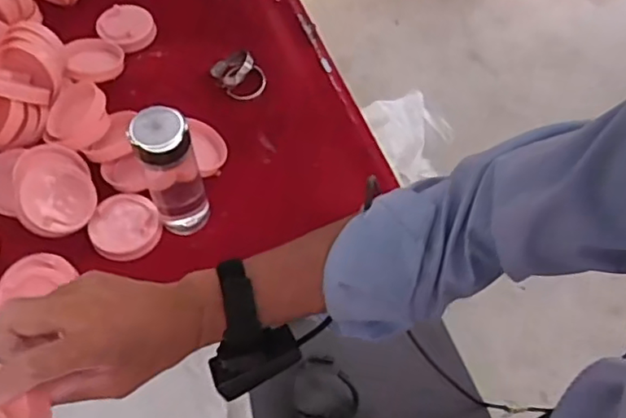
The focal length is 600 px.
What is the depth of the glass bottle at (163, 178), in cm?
78.5
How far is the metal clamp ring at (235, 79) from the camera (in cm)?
99.8
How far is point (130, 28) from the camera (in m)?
1.03
